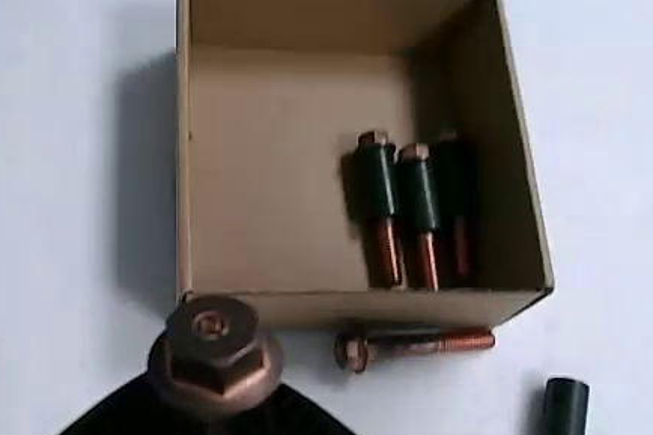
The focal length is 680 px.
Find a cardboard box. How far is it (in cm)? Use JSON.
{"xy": [295, 62], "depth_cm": 37.1}
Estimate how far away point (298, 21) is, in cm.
35.3
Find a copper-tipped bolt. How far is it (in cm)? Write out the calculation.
Location: (355, 351)
Endpoints: (334, 354), (489, 348)
Size in the image = √((489 - 334)² + (354 - 348)²) = 155 px
Physical size ≈ 7.4 cm
Depth = focal length × physical size / size in the image = 680 × 7.4 / 155 = 32.5 cm
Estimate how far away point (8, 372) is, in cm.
29.8
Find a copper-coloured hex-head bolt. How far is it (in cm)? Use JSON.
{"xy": [214, 366], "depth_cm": 11.5}
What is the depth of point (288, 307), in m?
0.29
